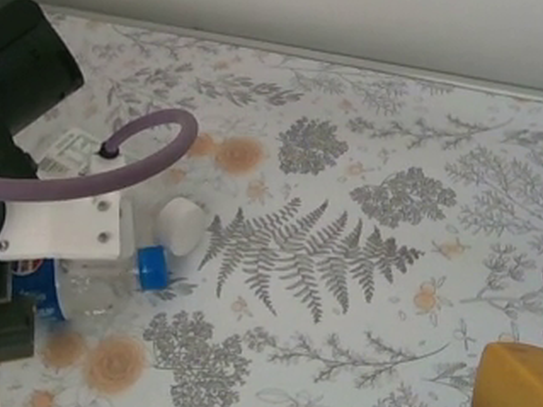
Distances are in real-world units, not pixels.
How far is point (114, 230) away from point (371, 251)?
0.193m

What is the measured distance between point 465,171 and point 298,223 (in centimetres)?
13.2

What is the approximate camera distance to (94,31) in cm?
69.8

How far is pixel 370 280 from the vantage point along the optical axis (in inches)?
18.59

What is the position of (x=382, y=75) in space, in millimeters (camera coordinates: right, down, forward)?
(97, -113, 590)

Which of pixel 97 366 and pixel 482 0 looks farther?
pixel 482 0

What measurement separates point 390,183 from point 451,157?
5.3 centimetres

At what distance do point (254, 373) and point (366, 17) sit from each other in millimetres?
353

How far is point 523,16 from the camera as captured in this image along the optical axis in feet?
1.833

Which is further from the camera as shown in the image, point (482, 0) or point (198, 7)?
point (198, 7)

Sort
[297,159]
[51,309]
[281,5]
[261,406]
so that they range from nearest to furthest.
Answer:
[261,406], [51,309], [297,159], [281,5]

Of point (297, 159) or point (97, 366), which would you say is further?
point (297, 159)

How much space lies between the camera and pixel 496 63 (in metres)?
0.608

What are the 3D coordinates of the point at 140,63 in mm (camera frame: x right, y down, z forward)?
(-130, -139, 651)

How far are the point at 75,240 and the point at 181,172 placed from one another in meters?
0.199

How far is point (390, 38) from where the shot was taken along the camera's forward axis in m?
0.635

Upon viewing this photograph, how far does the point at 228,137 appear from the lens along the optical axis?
0.573m

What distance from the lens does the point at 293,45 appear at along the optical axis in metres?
0.700

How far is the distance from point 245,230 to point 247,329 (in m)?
0.081

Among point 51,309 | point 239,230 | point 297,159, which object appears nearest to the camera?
point 51,309

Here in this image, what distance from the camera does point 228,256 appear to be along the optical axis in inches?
19.69

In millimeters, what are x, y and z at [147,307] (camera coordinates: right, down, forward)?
(-89, 73, 483)

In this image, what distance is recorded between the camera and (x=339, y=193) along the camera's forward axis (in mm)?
520
